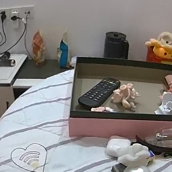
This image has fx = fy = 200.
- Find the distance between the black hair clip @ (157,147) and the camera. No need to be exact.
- Roughly 33 centimetres.
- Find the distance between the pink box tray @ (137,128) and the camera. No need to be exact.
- Roughly 35 centimetres.
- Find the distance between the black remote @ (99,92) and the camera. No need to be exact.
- Roughly 46 centimetres.
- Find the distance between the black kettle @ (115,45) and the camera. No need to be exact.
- Roughly 119 centimetres.
